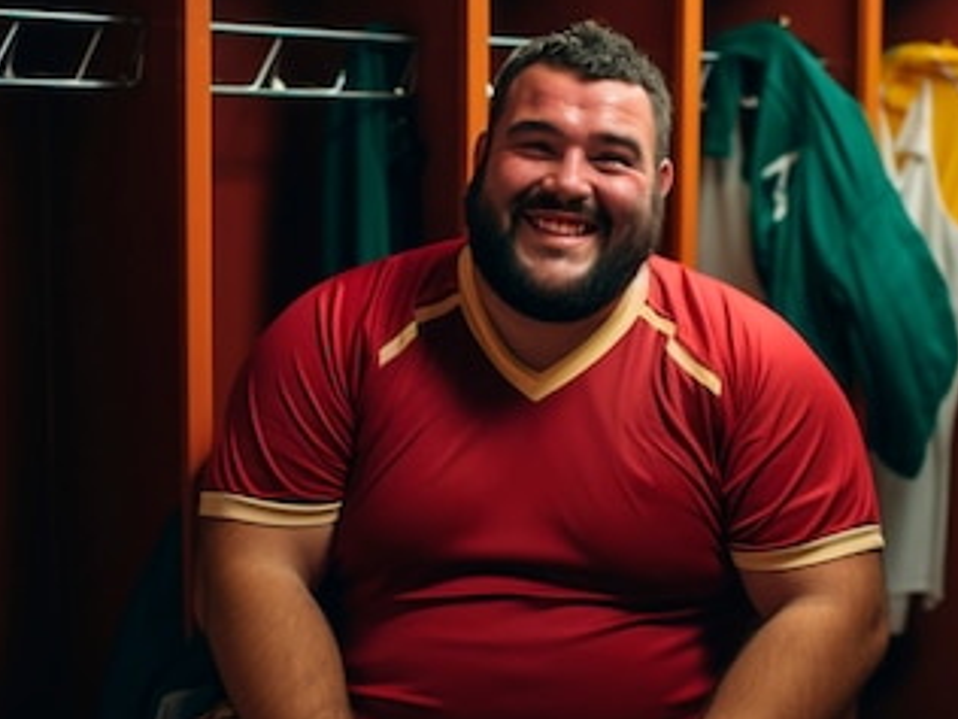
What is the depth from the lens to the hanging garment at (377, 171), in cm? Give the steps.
Opposite edges: (370, 42), (370, 260)
Physical size across the view: about 30.0 cm
Size in pixels = 260 - 42 = 218 px
Focal length: about 1700 px
Distance = focal length * physical size / size in pixels = 1700 * 30.0 / 218 = 233.9 cm
